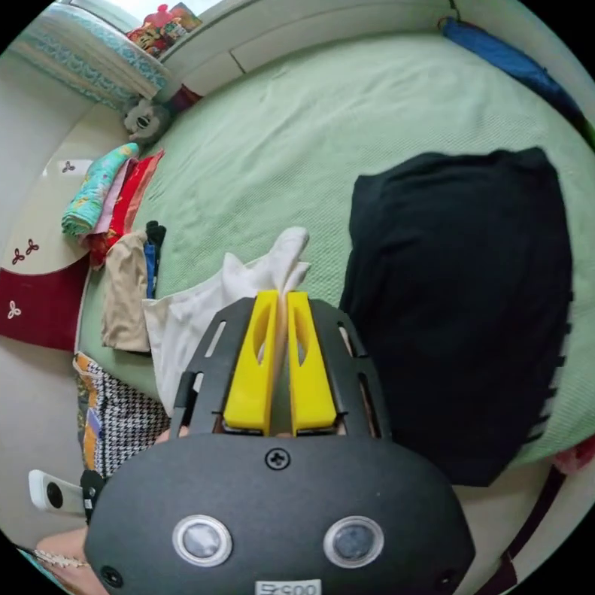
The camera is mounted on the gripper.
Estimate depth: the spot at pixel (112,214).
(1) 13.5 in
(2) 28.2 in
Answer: 2
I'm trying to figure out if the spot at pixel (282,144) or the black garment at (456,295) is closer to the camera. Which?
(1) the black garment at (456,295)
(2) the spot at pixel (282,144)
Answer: 1
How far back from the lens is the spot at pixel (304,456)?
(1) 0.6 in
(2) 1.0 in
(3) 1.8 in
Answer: 3
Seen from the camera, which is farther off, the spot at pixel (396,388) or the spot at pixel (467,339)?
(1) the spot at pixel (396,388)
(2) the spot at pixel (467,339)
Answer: 1
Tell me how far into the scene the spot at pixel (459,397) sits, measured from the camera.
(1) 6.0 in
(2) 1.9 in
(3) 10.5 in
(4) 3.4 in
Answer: 1
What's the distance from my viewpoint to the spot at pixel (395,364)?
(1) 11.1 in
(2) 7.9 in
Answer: 2
